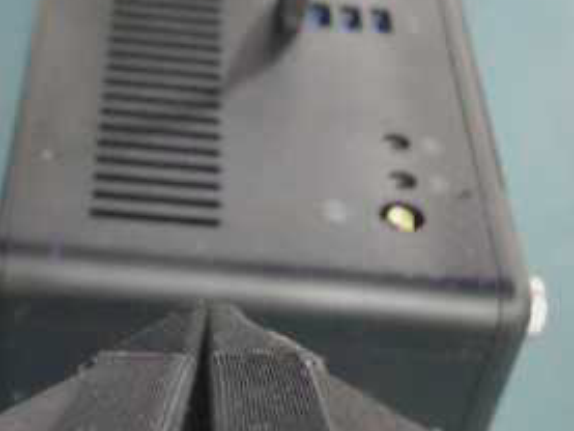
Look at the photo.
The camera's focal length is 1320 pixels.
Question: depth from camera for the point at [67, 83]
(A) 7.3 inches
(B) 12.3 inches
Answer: B

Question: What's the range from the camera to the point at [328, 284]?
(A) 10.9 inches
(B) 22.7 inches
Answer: A

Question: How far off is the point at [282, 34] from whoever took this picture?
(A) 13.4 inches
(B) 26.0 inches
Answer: A

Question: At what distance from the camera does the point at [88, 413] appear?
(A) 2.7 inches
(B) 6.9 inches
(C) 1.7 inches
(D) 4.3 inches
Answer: D

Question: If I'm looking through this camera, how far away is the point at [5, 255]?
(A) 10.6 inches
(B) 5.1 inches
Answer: A

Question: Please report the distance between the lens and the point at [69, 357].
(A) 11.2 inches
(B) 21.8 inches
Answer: A

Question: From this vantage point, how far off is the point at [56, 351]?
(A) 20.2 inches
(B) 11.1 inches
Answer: B

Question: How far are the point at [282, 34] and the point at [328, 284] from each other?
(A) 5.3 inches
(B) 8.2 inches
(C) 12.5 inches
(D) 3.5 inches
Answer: D

